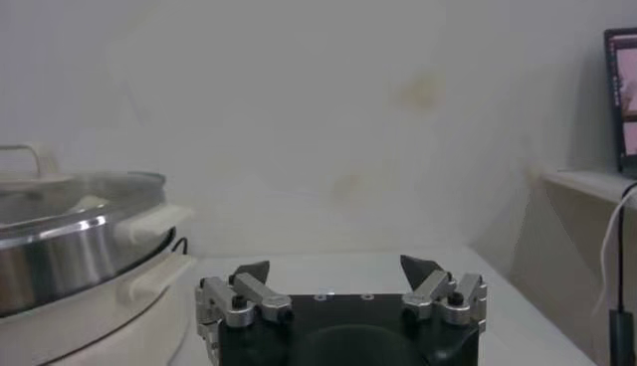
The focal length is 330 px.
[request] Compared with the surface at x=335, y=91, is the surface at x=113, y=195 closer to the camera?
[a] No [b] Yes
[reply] [b]
